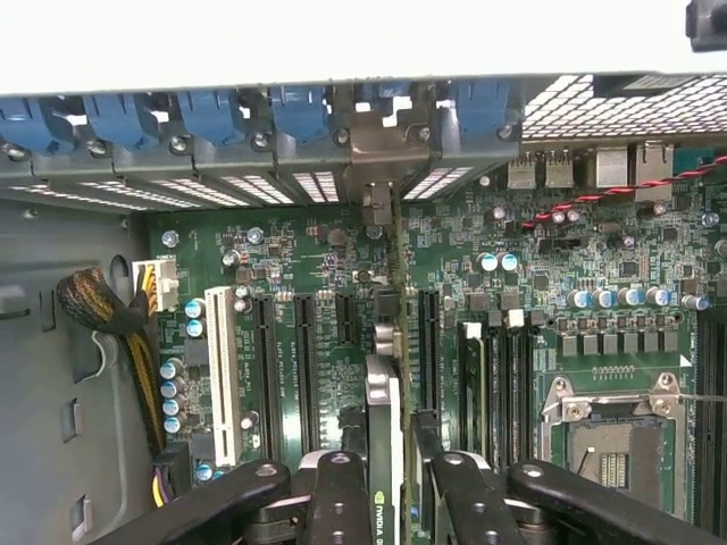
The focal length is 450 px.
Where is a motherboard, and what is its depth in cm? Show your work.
Position in the image: (546, 307)
Edges: (160, 358), (696, 345)
Size in the image = √((696 - 160)² + (358 - 345)²) = 536 px
Real size ≈ 27.4 cm
Depth = focal length · real size / size in the image = 450 · 27.4 / 536 = 23.0 cm
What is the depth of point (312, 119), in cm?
10.0
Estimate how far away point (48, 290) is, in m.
0.155
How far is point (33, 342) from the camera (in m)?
0.148
